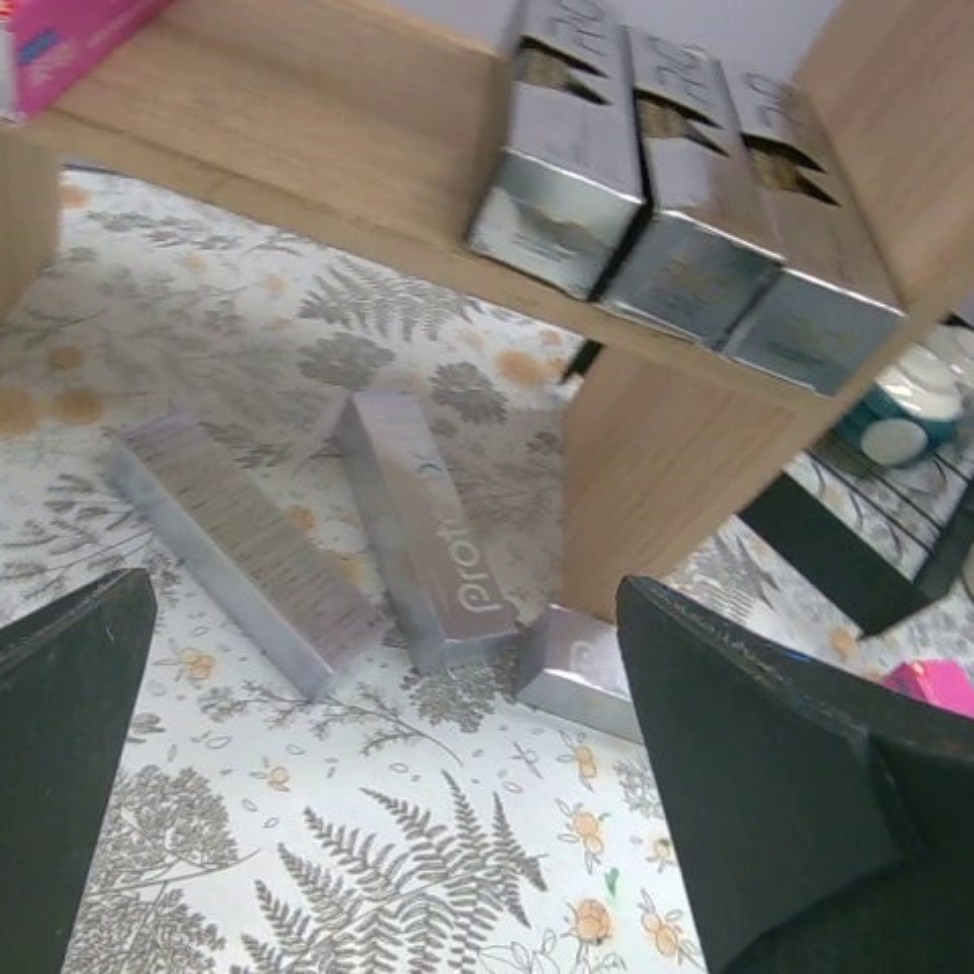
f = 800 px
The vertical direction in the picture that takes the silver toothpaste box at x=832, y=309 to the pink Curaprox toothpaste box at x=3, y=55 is up.
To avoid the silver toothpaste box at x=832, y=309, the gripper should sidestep left.
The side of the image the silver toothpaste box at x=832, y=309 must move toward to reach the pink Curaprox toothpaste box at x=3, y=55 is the left.
